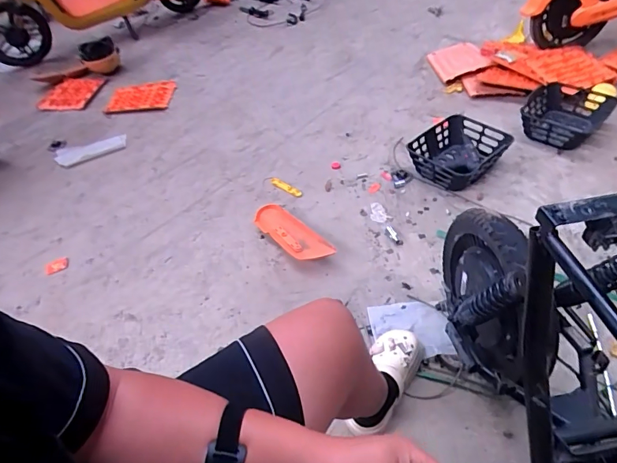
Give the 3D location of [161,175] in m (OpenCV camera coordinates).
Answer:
(-0.617, -0.235, 1.738)

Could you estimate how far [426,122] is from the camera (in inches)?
75.84

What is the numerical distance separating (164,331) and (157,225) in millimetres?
460

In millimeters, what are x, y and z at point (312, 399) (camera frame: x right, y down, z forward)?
(5, 207, 508)

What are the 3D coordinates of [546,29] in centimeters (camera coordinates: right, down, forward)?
(131.4, -111.8, 227.7)

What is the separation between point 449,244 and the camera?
1038mm

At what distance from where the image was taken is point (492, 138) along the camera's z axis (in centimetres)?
169.1

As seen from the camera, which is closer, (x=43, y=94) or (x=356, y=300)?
(x=356, y=300)

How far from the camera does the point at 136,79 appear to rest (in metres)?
2.142

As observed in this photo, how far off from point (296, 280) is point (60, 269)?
0.814 m

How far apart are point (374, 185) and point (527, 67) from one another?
1104 millimetres

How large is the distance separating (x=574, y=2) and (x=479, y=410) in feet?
7.261

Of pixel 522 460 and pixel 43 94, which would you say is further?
pixel 43 94

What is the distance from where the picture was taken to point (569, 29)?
2218 millimetres

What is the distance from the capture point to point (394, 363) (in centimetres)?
100.2

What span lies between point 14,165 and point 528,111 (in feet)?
7.330

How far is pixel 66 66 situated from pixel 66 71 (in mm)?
29

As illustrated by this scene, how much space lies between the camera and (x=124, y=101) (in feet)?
6.917

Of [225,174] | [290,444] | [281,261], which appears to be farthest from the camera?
[225,174]

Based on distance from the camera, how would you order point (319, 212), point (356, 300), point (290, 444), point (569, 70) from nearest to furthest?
point (290, 444) < point (356, 300) < point (319, 212) < point (569, 70)

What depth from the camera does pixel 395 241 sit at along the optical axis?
1.388 m

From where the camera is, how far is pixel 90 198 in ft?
5.626

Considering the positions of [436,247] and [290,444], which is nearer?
[290,444]
